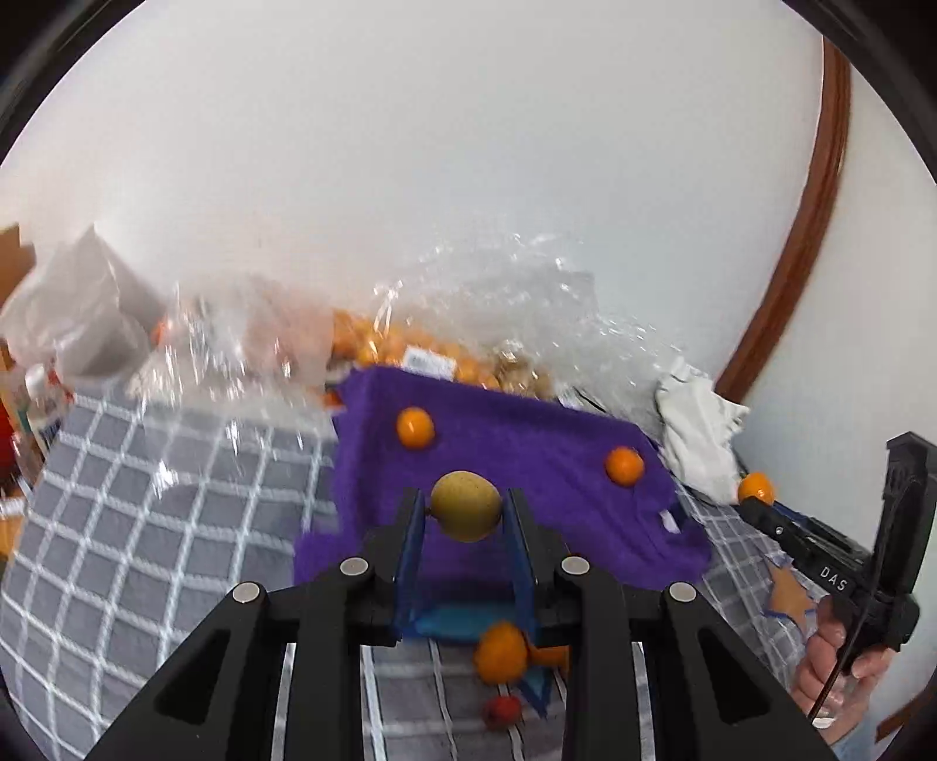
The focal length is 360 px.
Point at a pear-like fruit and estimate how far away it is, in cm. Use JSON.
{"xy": [466, 505], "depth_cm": 11.8}
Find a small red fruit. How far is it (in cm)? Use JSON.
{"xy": [502, 710], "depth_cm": 15.0}
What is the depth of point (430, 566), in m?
0.198
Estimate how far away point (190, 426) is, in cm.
23.1
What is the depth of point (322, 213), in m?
0.369
